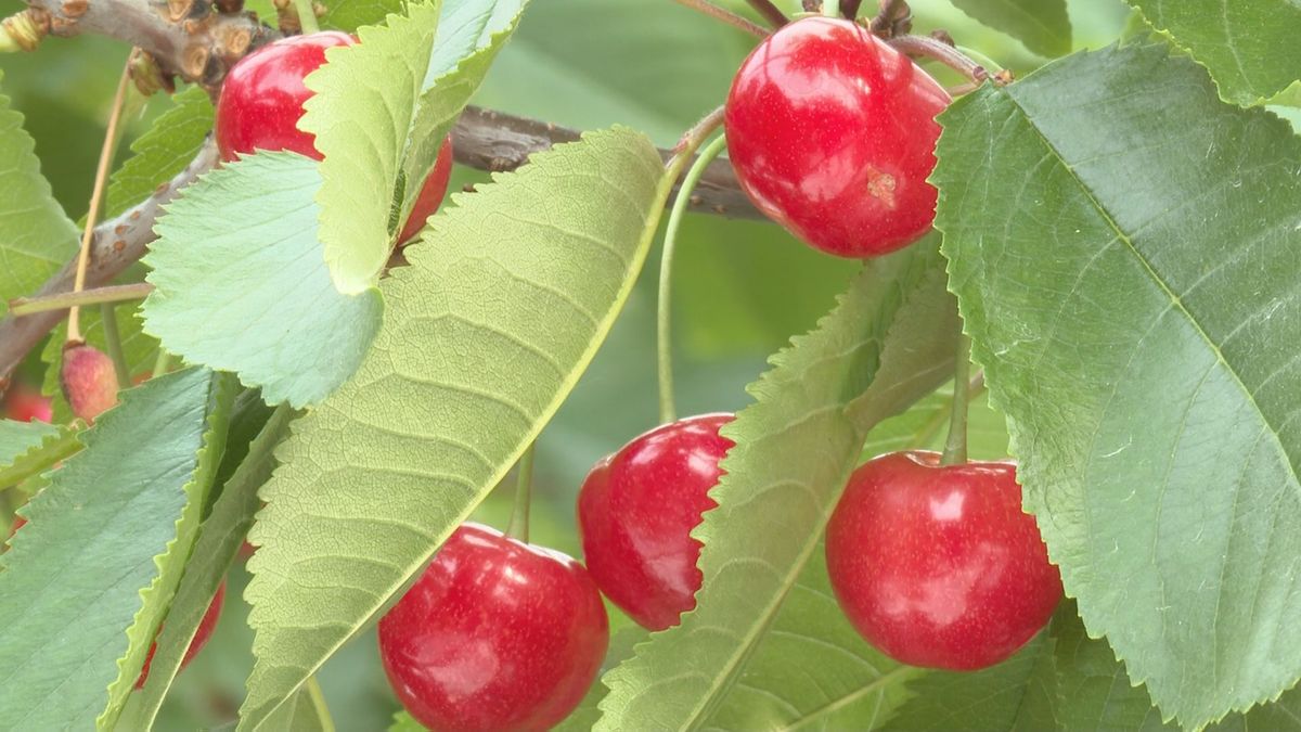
5 centimetres: is the red cherry located at <837, 137> wider than that?
Answer:
no
Which one is closer to the lens, the red cherry located at <837, 137> or the tree branch located at <535, 136>, in this image?
Answer:
the red cherry
What is the Euclidean distance between the tree branch located at <535, 136> and the thin twig located at <97, 201> (centimetres)? A rough figure will do.
Answer:
around 5 centimetres
wondering how long the thin twig located at <97, 201> is
Measure in centimetres. A rough figure will do.
Answer:
around 3 centimetres
